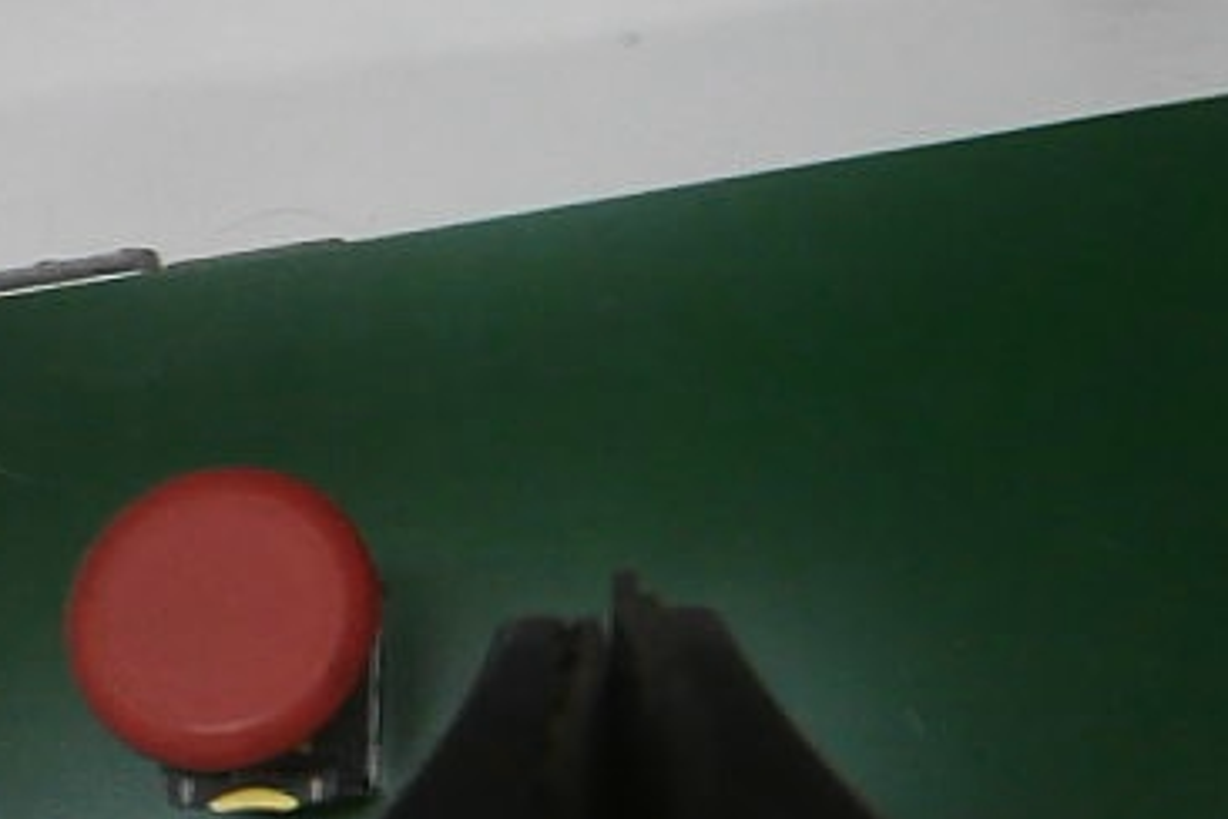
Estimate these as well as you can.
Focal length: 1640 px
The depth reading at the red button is 21.3 cm.
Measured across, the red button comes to 3.9 cm.
